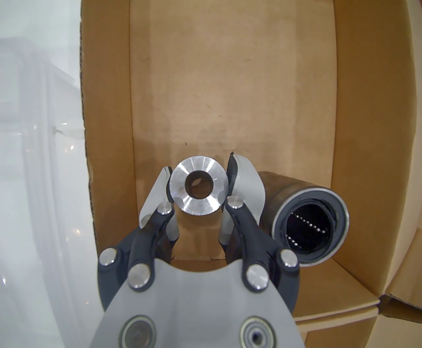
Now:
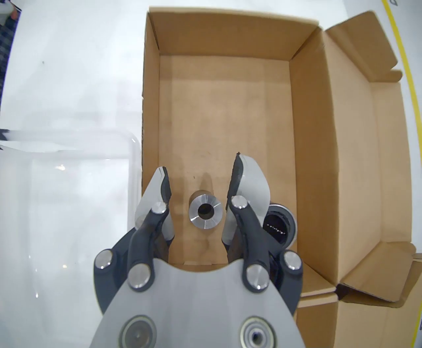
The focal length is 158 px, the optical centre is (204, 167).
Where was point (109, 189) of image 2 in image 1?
[69, 161]
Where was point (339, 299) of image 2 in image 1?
[379, 313]
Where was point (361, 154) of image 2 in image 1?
out of view
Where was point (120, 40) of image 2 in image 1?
out of view
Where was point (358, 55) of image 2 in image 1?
out of view
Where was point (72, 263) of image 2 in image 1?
[40, 252]
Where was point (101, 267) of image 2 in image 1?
on the gripper
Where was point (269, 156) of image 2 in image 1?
[298, 112]
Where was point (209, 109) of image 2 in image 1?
[209, 36]
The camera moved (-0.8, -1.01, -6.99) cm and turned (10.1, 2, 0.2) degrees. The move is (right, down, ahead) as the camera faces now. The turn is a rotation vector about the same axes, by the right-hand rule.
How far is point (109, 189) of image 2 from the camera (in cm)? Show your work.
In image 1: (69, 161)
Lens distortion: small
Without the rotation = (69, 161) rotated by (-10.1, -2, -0.2) degrees = (58, 190)
Shift in x = 58 - 109 = -51 px
Pixels from centre = 58 - 204 = -146 px
Depth = (focal length * move right - pixels from centre * move ahead) / shift = (158 * (-0.8) - (-146) * (-6.99)) / (-51) = (-126.4 - 1020.54) / (-51) = -1146.94 / (-51) = 22.5 cm
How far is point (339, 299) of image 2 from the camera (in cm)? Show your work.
In image 1: (379, 313)
Lens distortion: too large to triangulate
Estimated depth: about 15.9 cm
